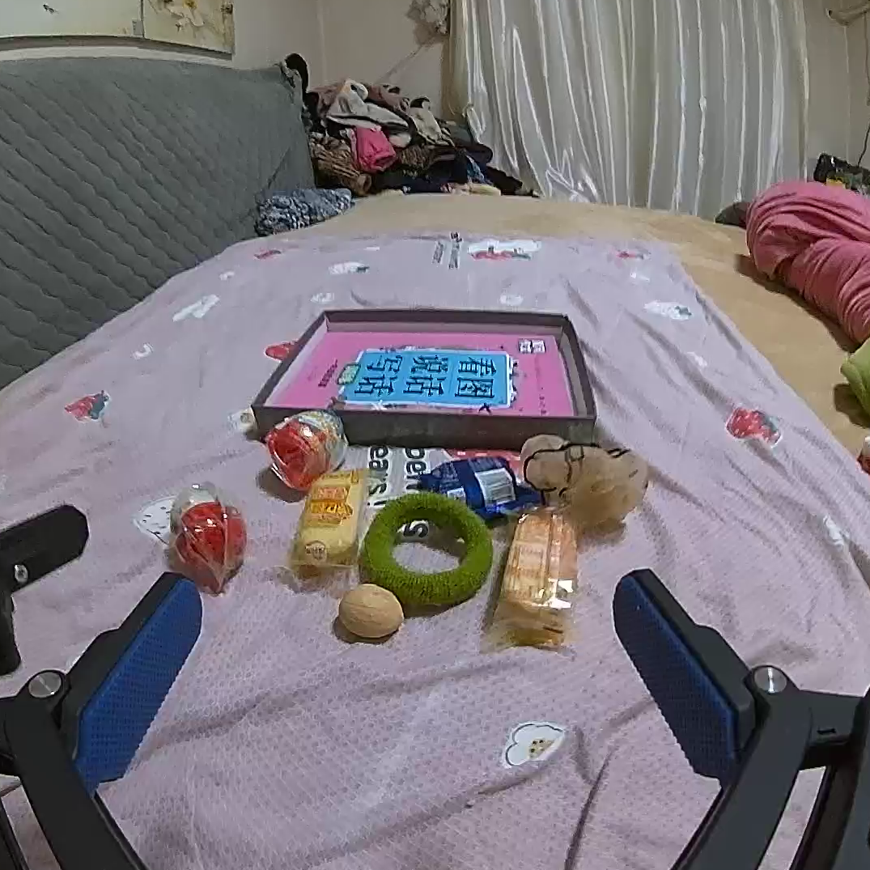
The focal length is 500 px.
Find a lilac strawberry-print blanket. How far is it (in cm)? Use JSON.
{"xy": [304, 773], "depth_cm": 18.7}
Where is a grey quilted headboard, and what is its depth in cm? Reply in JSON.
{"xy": [129, 167], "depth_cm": 82.3}
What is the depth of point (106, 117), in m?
0.733
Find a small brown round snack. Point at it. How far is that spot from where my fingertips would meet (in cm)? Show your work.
Where the fingertips would meet: pixel (414, 568), depth ≈ 12.9 cm
Small brown round snack: pixel (367, 613), depth ≈ 25.1 cm
Ahead = object depth − fingertip depth = 25.1 − 12.9 = 12.2 cm
Right of the fingertips ≈ -2.4 cm
Down from the fingertips ≈ 6.0 cm
Distance = √(ahead² + right² + down²) = √(12.2² + (-2.4)² + 6.0²) = 13.8 cm
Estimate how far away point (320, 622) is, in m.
0.267
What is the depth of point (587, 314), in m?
0.618
